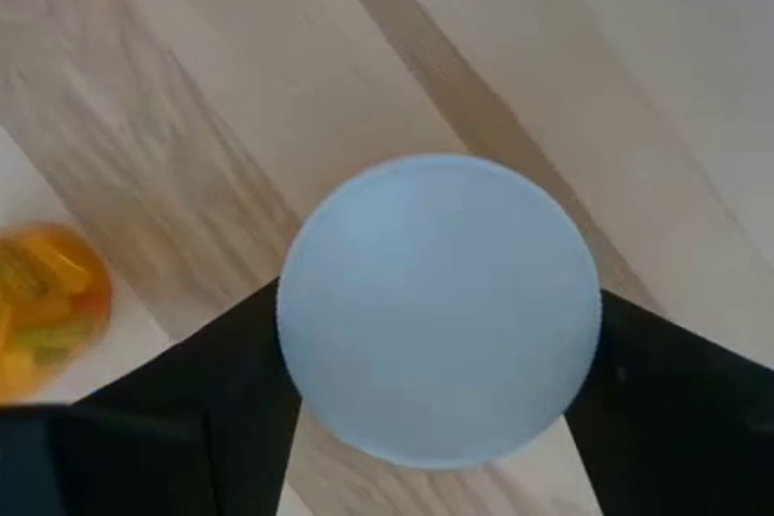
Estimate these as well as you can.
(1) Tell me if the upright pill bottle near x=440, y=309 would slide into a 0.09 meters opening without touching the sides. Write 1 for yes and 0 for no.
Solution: 1
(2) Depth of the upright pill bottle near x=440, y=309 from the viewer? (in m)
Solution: 0.081
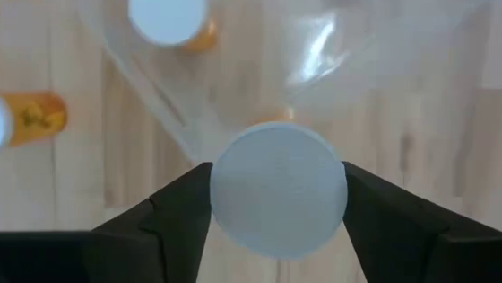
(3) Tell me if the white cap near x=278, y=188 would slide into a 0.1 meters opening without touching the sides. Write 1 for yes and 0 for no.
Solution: 1
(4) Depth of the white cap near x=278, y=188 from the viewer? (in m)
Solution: 0.095
